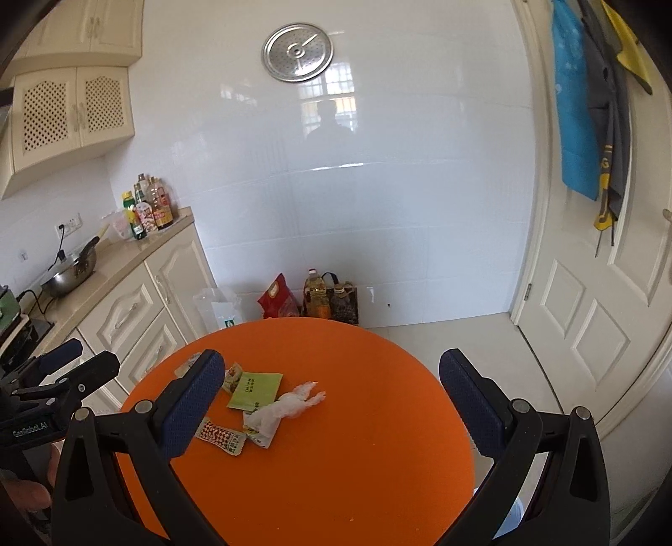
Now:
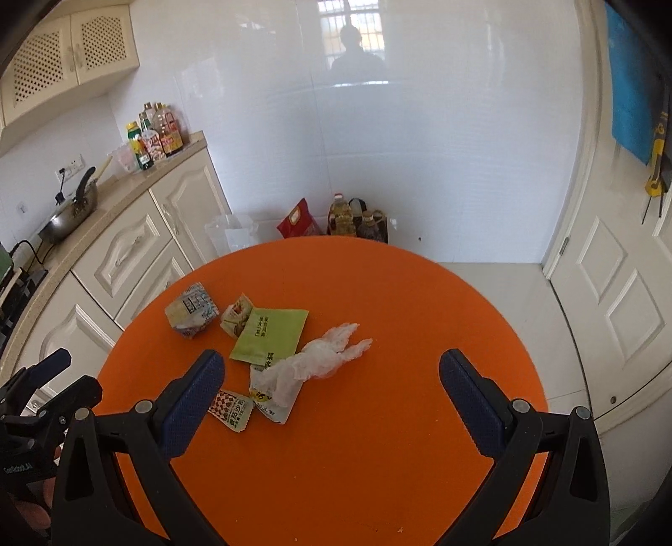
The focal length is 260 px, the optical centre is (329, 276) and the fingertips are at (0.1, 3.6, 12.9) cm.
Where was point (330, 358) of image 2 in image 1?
[297, 404]
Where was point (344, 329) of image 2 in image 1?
[307, 386]
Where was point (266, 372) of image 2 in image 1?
[254, 414]
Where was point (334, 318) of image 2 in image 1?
[301, 378]
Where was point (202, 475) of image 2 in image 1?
[208, 487]
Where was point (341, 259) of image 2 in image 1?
[307, 337]
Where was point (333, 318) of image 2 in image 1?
[300, 378]
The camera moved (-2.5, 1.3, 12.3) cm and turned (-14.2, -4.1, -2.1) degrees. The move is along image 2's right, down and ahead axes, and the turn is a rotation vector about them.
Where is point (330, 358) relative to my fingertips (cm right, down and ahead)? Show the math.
Same point in image 1: (297, 404)
Lens distortion: too large to triangulate
Depth by eye ~ 23.6 cm
Right of the camera ~ 0.1 cm
Down from the camera ~ 7.7 cm
From the fingertips = (right, down, depth) - fingertips = (0.1, 7.7, 23.6) - (0.1, 3.6, 12.9) = (0.0, 4.1, 10.7) cm
Would the fingertips close on that exact spot? no
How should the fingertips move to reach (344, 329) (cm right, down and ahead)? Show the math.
Same point in image 1: (307, 386)
Lens distortion: too large to triangulate
Depth by eye ~ 26.3 cm
Right of the camera = (x - centre x) * depth / focal length = (344 - 329) * 26.3 / 260 = 1.5 cm
Down from the camera = (y - centre y) * depth / focal length = (329 - 276) * 26.3 / 260 = 5.4 cm
From the fingertips = (right, down, depth) - fingertips = (1.5, 5.4, 26.3) - (0.1, 3.6, 12.9) = (1.4, 1.8, 13.4) cm
Would the fingertips close on that exact spot? no
